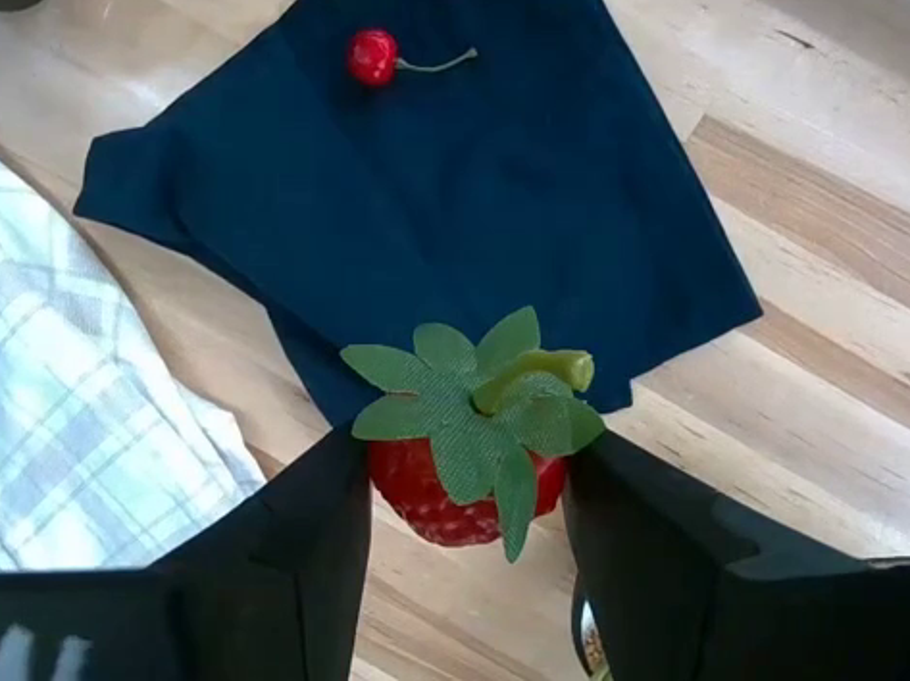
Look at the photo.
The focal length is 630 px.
Q1. If the red berry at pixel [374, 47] were put where the strawberry at pixel [476, 424] is and the strawberry at pixel [476, 424] where the red berry is, would the strawberry at pixel [476, 424] be moving toward the camera?
A1. no

Q2. With fake shallow focus locked on the nearest part of the scene, which of the red berry or the strawberry at pixel [476, 424] would look softer?
A2. the red berry

